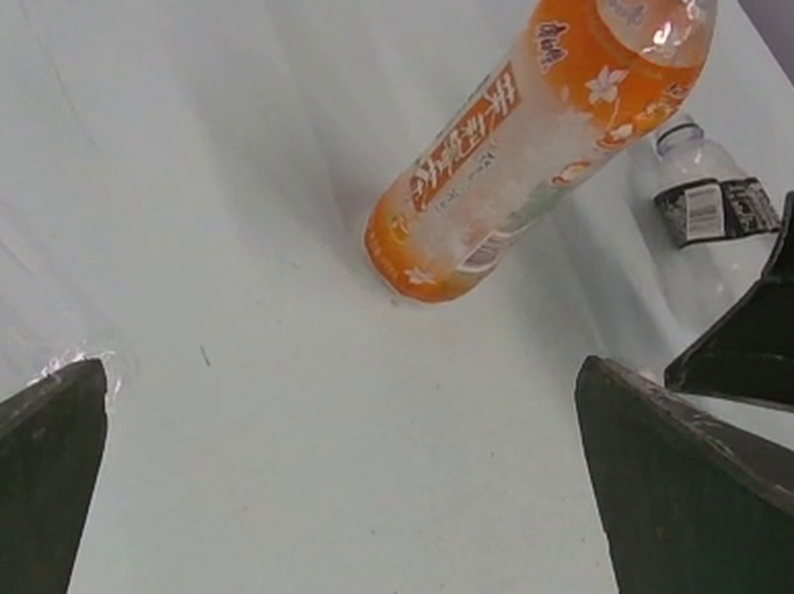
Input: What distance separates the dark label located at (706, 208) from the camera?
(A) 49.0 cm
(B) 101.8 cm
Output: A
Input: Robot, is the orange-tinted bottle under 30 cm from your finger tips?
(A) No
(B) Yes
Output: B
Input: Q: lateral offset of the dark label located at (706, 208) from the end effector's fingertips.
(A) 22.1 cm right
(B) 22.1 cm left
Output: A
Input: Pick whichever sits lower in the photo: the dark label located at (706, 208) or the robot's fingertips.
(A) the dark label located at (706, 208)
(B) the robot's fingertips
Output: B
